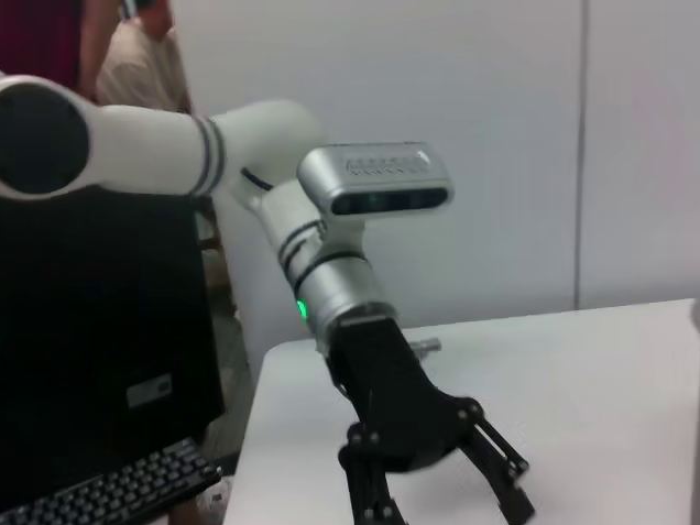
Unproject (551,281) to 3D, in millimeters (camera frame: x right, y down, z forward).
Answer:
(232, 22, 767)

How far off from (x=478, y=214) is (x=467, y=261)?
0.194 feet

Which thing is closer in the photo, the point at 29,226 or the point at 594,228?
the point at 29,226

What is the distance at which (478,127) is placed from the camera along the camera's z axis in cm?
69.6

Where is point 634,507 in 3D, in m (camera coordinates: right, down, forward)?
(0.200, 0.173, 0.471)

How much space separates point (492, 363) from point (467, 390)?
0.050 metres

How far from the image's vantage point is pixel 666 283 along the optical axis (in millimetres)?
760

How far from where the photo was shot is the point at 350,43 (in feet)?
2.199

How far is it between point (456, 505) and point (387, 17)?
453 mm

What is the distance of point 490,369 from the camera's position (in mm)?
650

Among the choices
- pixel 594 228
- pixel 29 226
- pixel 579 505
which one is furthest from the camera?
pixel 594 228

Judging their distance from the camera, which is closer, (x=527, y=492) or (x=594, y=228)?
(x=527, y=492)

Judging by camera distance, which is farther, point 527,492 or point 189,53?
point 189,53

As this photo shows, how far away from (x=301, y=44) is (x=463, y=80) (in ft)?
0.551

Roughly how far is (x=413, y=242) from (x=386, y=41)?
0.220 metres

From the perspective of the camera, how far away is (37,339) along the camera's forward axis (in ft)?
2.160

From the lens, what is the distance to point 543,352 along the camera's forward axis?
66.3 cm

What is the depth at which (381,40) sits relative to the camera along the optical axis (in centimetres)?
66.6

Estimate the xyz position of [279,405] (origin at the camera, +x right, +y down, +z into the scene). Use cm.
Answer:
(-6.9, 14.0, 65.0)

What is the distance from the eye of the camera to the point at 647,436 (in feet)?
1.755

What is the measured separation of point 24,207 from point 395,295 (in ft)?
1.312

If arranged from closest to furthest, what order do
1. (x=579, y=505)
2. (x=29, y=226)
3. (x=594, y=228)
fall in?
(x=579, y=505), (x=29, y=226), (x=594, y=228)

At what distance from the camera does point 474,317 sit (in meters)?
0.792
